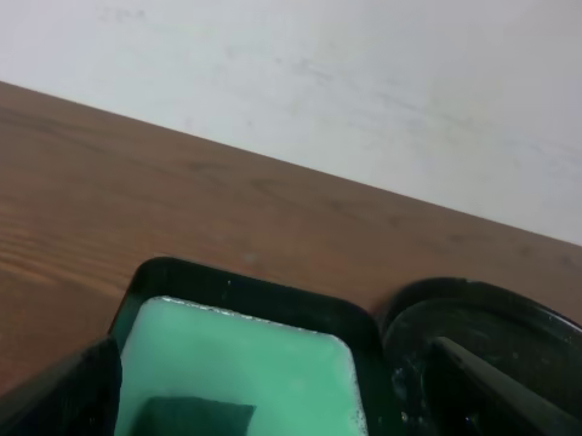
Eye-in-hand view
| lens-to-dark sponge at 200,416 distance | 24 cm |
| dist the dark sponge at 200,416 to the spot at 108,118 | 44 cm |
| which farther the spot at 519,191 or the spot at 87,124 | the spot at 519,191 |
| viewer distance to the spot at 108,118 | 53 cm |
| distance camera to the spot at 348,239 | 48 cm |
